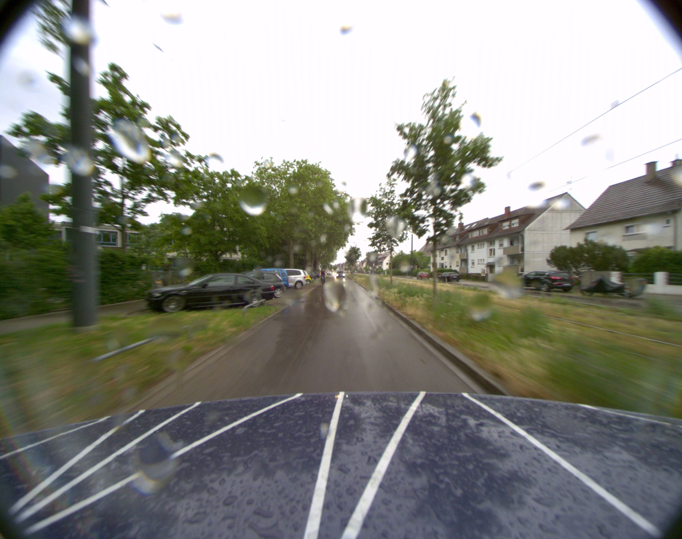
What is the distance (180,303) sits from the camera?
809cm

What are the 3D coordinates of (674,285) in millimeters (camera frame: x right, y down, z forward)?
(20511, 797, 14792)

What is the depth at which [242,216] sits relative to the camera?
16640 millimetres

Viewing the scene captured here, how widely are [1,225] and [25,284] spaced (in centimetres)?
1427

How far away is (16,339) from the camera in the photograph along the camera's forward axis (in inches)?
195

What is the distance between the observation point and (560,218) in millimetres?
32215

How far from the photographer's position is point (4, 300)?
653 cm

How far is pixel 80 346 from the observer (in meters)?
4.69

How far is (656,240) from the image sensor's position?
19000 mm

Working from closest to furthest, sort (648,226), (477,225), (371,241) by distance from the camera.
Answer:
(371,241)
(648,226)
(477,225)

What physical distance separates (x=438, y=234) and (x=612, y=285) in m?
15.6

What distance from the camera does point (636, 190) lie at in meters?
22.7

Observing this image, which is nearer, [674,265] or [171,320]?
[171,320]

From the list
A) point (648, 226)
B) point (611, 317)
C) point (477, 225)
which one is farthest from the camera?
point (477, 225)

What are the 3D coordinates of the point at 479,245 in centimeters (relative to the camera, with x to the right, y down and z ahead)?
(2476, -484, 4313)

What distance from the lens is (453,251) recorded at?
172ft

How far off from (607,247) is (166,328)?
94.0 ft

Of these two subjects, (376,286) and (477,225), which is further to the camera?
(477,225)

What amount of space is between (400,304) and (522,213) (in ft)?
134

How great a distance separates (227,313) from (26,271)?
564cm

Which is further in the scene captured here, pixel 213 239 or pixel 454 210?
pixel 213 239

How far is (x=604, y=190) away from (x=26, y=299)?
43662 mm

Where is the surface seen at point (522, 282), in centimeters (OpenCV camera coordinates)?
(1578, 92, 2093)
